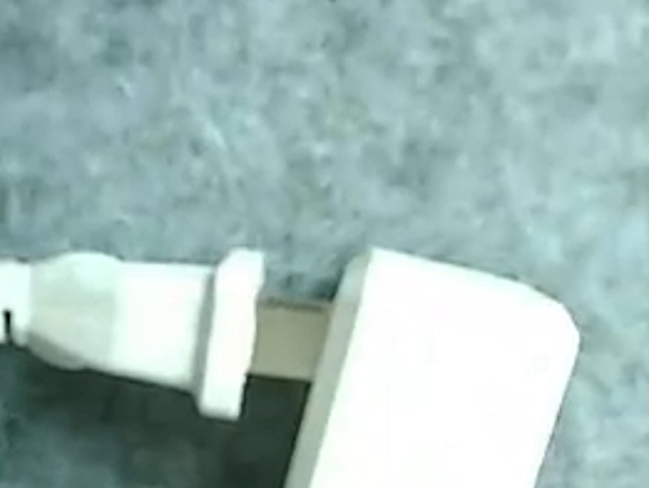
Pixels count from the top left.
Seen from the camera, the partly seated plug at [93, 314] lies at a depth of 10.5 centimetres.
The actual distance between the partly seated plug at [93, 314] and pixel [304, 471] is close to 2.5 centimetres.
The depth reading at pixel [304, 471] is 10.5 centimetres.
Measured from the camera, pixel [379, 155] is 12.1 centimetres away.
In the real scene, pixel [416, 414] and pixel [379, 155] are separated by 3.0 centimetres, point to point.
